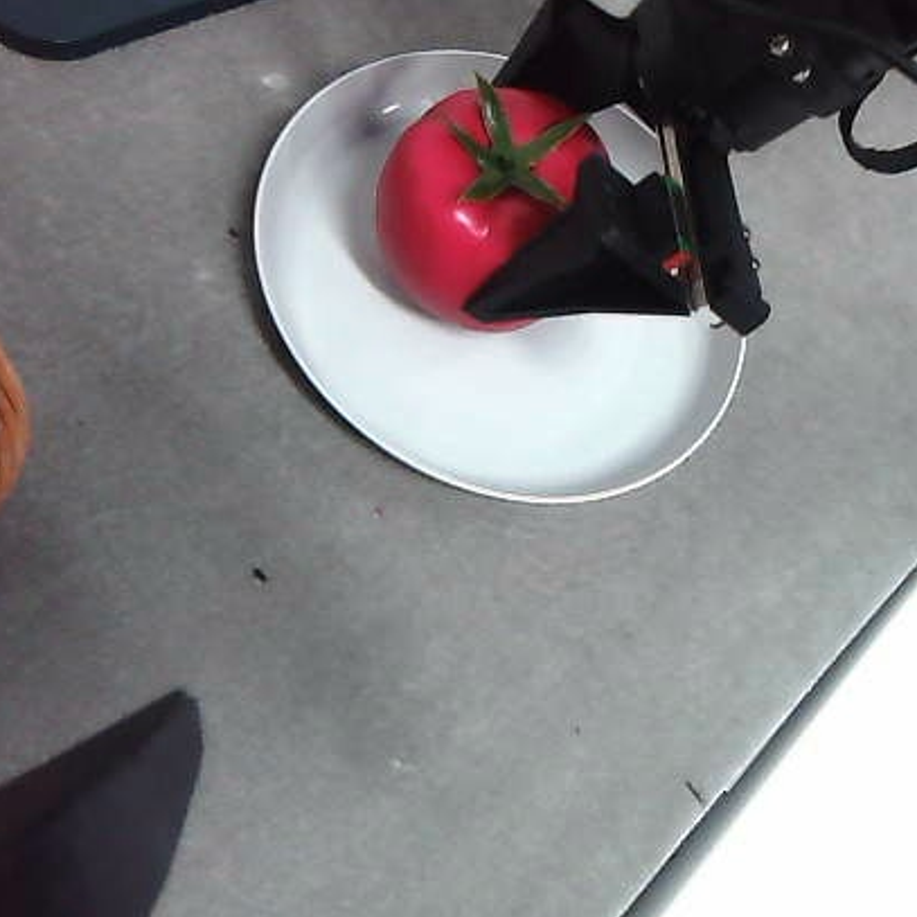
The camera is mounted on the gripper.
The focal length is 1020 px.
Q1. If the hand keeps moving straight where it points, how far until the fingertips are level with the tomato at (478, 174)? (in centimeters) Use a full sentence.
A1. To be level with the tomato at (478, 174), the gripper must still advance 23.3 centimeters.

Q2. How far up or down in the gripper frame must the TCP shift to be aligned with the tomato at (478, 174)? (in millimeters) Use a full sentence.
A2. The TCP, moving up or down in the gripper's frame to center on the tomato at (478, 174), needs to go 44 millimeters up.

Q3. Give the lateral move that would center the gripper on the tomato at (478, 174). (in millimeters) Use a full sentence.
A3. Taken left-right from the claw, the tomato at (478, 174) is located 34 millimeters left.

